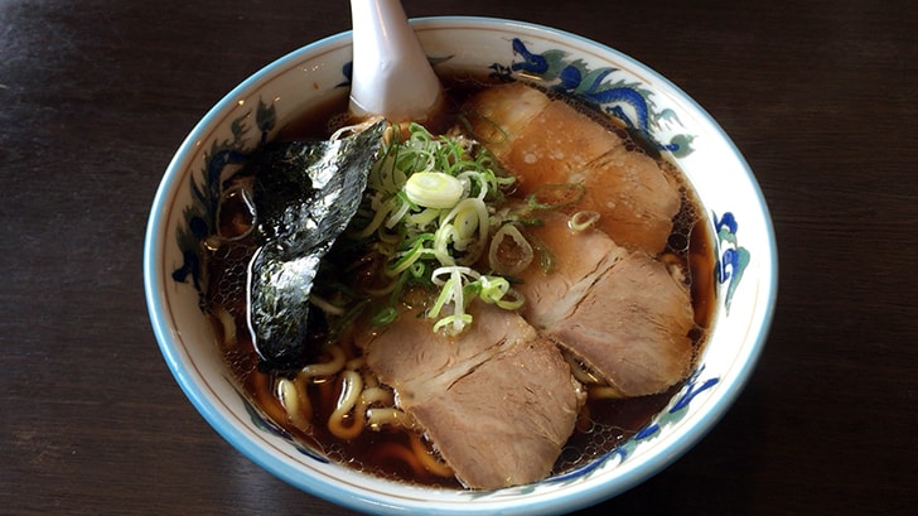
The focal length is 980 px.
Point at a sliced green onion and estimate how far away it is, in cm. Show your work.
Location: (434, 189)
Edges: (405, 186), (462, 193)
Size in the image = √((462 − 405)² + (193 − 186)²) = 57 px
Real size ≈ 1.9 cm
Distance from the camera = focal length × real size ÷ size in the image = 980 × 1.9 ÷ 57 = 32.7 cm
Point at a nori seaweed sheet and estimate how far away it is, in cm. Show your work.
Location: (299, 235)
Edges: (261, 369), (327, 141)
Size in the image = √((327 − 261)² + (369 − 141)²) = 237 px
Real size ≈ 7.9 cm
Distance from the camera = focal length × real size ÷ size in the image = 980 × 7.9 ÷ 237 = 32.7 cm
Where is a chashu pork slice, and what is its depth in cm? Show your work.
Location: (482, 394)
Edges: (378, 333), (563, 444)
Size in the image = √((563 − 378)² + (444 − 333)²) = 216 px
Real size ≈ 6.8 cm
Distance from the camera = focal length × real size ÷ size in the image = 980 × 6.8 ÷ 216 = 30.9 cm
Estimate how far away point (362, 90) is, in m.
0.371
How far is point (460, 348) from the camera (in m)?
0.319
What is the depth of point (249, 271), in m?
0.336
